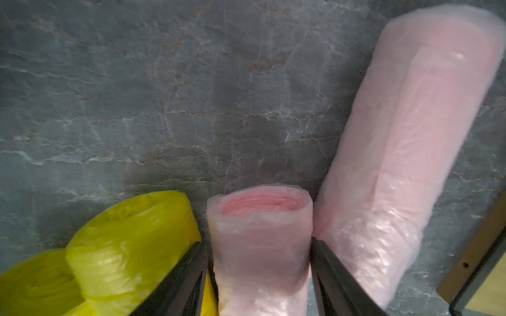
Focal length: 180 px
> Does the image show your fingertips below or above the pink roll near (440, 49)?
below
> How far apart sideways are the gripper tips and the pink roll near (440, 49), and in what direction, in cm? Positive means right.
7.6
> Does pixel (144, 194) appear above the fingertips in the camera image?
yes
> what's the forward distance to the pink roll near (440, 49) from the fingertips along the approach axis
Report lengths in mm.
21
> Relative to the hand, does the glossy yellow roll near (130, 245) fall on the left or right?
left
